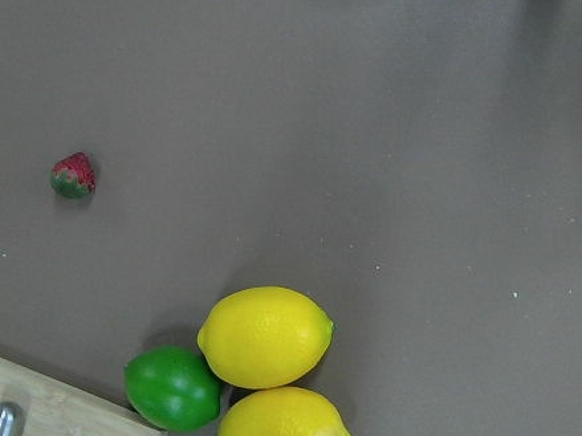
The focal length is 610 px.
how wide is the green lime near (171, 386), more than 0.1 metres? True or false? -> false
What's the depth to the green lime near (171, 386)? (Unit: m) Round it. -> 0.41 metres
